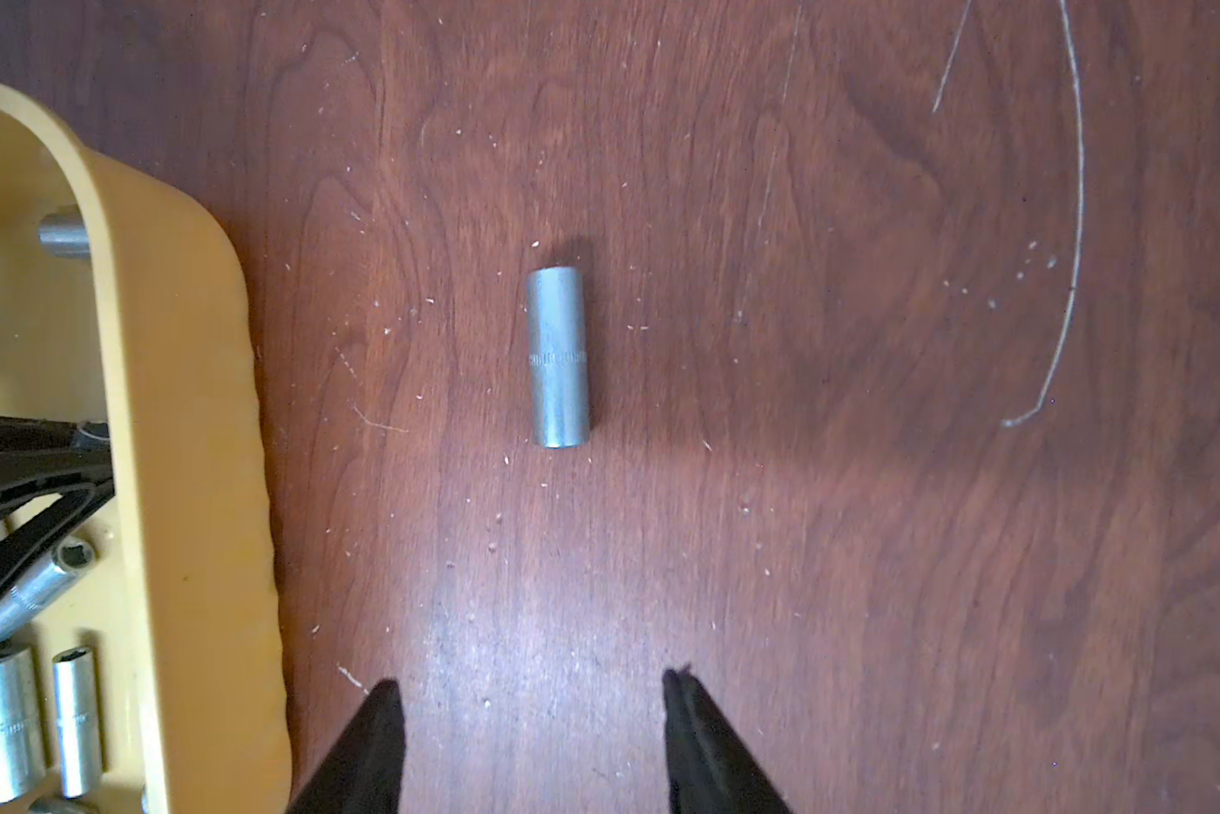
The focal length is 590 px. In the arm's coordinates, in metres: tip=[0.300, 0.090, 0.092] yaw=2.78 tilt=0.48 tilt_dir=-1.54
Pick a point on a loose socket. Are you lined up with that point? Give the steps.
Loose socket: at (559, 356)
Spot straight below the gripper: (606, 558)
Offset right in the image ~ -0.012 m
Offset up in the image ~ 0.056 m
Image right, in the arm's axes = (cos(yaw), sin(yaw)) = (cos(2.78), sin(2.78)) = (-0.935, 0.354)
Image up, in the arm's axes = (-sin(yaw), cos(yaw)) = (-0.354, -0.935)
Move = offset right * image right + offset up * image up = -0.012 * (-0.935, 0.354) + 0.056 * (-0.354, -0.935) = (-0.009, -0.057) m
Goal = tip + move = (0.300, 0.090) + (-0.009, -0.057) = (0.291, 0.033) m
Length of the move = sqrt((-0.009)**2 + (-0.057)**2) = 0.058 m
Lined up (within 0.02 m)? 0.058 >= 0.02, so no
